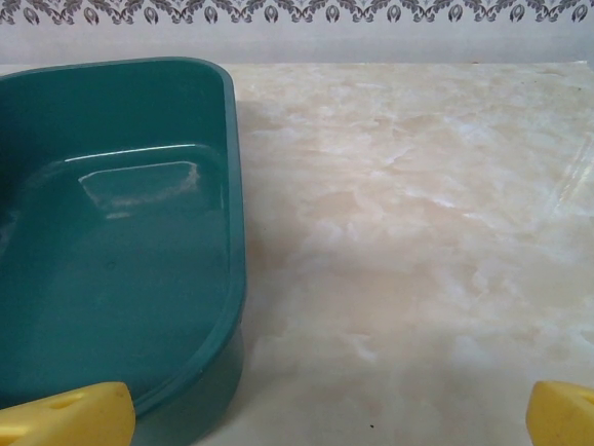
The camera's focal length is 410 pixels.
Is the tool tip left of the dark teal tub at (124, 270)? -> No
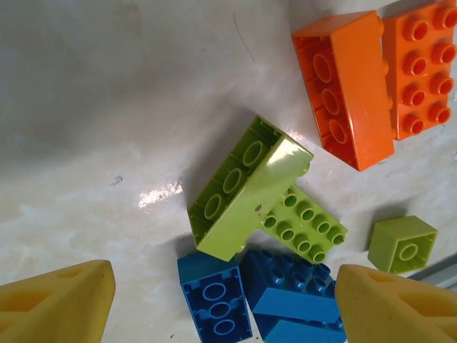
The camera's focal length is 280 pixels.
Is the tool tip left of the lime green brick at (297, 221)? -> Yes
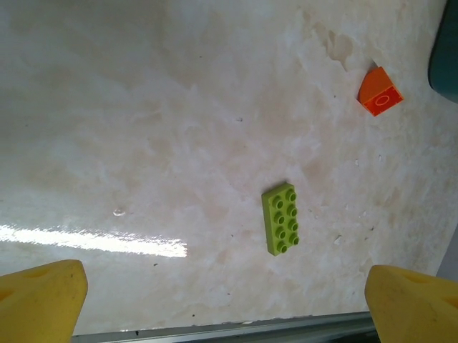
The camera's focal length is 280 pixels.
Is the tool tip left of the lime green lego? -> Yes
